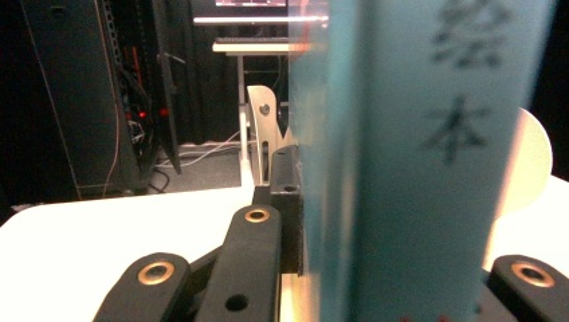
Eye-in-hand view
* **the rack @ x=266, y=134 camera distance:** 10.6 in
* **how much farther point x=230, y=125 is than point x=561, y=192:** 62.8 in
* **range to point x=159, y=69:** 54.3 in
